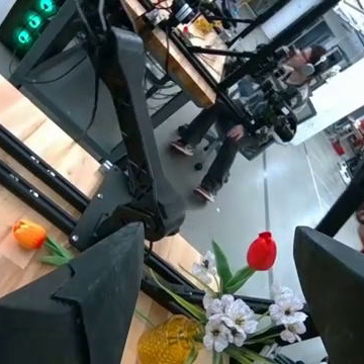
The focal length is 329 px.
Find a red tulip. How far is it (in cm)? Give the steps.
Position in the image: (261, 251)
Edges: (262, 232), (262, 270)
Span in the image = 270 - 232 = 38 px
Real span ~ 4.1 cm
Depth = focal length * real span / span in the image = 329 * 4.1 / 38 = 35.5 cm
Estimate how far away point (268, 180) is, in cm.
419.9
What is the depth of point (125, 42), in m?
0.462
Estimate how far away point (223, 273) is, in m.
0.416
